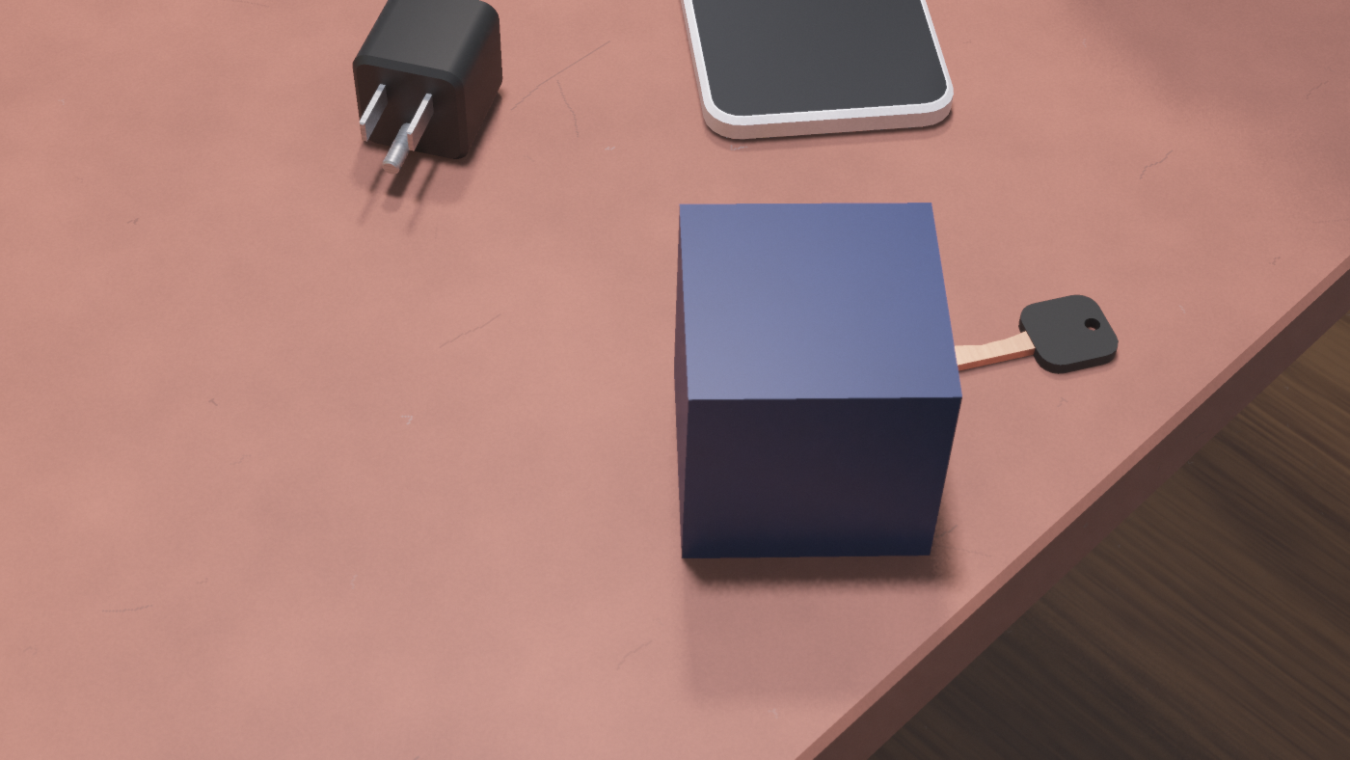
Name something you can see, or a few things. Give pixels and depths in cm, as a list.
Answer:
- key [1051,338]: 49.7 cm
- plug [427,77]: 51.5 cm

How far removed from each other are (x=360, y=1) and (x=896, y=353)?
233mm

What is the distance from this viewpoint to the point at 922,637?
0.444m

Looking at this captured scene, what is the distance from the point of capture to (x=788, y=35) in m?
0.561

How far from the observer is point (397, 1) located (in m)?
0.532

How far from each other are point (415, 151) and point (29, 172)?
0.101m

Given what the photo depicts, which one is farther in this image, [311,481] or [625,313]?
[625,313]

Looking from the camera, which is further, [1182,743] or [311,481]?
[1182,743]

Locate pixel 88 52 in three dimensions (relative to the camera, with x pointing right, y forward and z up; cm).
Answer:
(-16.4, 56.2, 9.1)

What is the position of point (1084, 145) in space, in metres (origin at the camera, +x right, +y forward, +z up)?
(0.111, 0.547, 0.064)

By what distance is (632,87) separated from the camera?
55.8cm

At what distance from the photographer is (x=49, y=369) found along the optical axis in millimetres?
488

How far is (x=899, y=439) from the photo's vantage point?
42.5cm

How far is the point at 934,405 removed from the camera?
41.7 cm

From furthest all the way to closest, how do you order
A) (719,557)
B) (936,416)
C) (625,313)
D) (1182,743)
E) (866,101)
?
(1182,743), (866,101), (625,313), (719,557), (936,416)

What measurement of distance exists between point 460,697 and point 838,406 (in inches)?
4.04

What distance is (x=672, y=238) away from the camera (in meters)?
0.521

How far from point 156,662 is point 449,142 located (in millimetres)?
165
